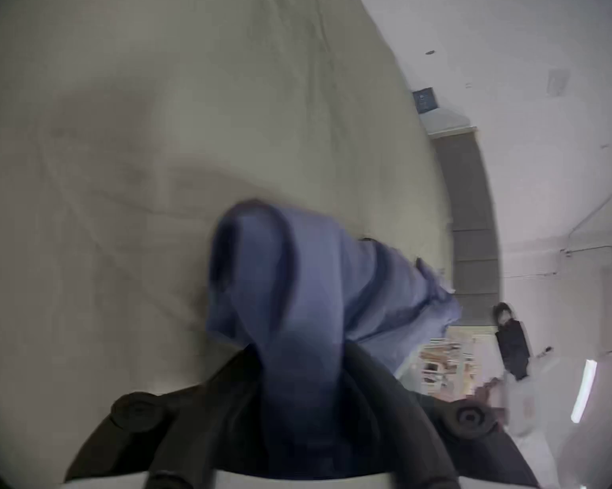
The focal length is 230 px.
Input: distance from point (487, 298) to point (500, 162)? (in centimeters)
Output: It's about 73.9 cm.
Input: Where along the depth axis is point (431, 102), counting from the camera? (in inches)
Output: 38.1 in or so.
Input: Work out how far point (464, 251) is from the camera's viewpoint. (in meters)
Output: The camera is 0.951 m from point (464, 251).
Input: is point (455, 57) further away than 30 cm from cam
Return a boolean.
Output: True
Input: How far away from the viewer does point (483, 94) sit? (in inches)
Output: I'd say 31.2 in.
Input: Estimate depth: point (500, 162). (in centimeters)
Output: Estimated at 87.2 cm.
